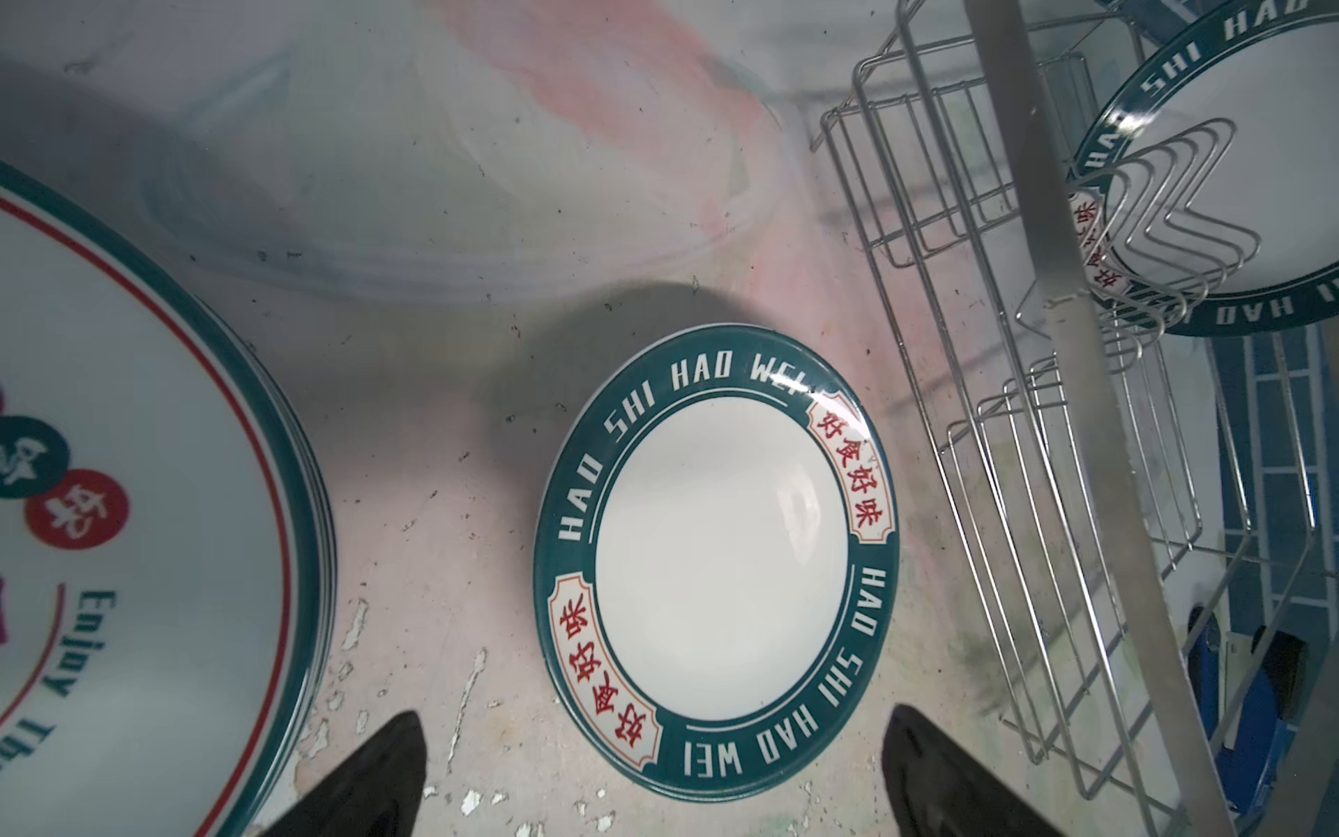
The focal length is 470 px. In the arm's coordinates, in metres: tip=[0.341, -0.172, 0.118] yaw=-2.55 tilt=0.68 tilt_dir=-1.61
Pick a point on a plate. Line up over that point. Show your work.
Plate: at (718, 536)
Going straight down, the gripper lands at: (552, 630)
Gap right in the picture ~ 0.088 m
Gap up in the picture ~ 0.023 m
Picture right, in the arm's axes = (cos(yaw), sin(yaw)) = (cos(-2.55), sin(-2.55)) = (-0.830, -0.558)
Picture up, in the arm's axes = (-sin(yaw), cos(yaw)) = (0.558, -0.830)
Move = gap right * picture right + gap up * picture up = 0.088 * (-0.830, -0.558) + 0.023 * (0.558, -0.830) = (-0.060, -0.068) m
Goal = tip + move = (0.341, -0.172) + (-0.060, -0.068) = (0.281, -0.240) m
Distance to move = sqrt((-0.060)**2 + (-0.068)**2) = 0.091 m
Already lined up (within 0.02 m)? 0.091 >= 0.02, so no
